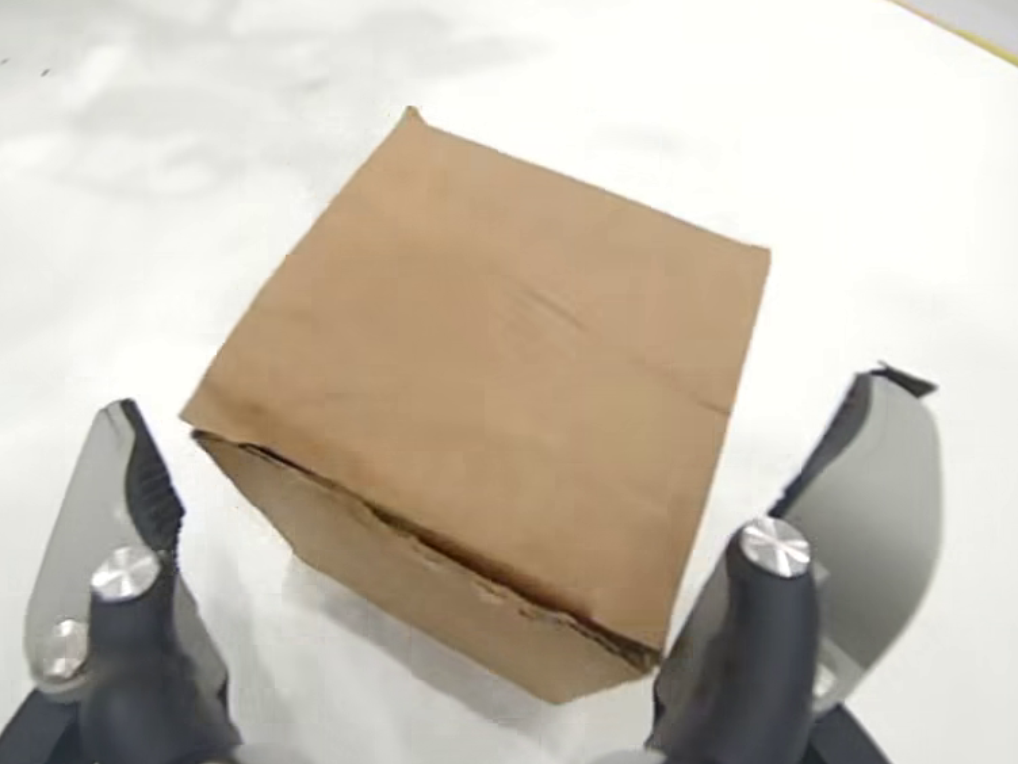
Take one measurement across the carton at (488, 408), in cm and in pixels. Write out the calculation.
True size ≈ 7.1 cm
Edge pixels: (245, 312), (708, 496)
Size in pixels = √((708 − 245)² + (496 − 312)²) = 498 px
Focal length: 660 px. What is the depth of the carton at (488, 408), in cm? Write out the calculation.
Depth = focal length × true size / size in pixels = 660 × 7.1 / 498 = 9.4 cm
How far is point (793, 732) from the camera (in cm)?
6.5
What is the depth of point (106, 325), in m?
0.21
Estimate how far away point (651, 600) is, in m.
0.08
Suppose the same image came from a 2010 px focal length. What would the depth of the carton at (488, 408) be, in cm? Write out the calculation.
Depth = focal length × true size / size in pixels = 2010 × 7.1 / 498 = 28.7 cm
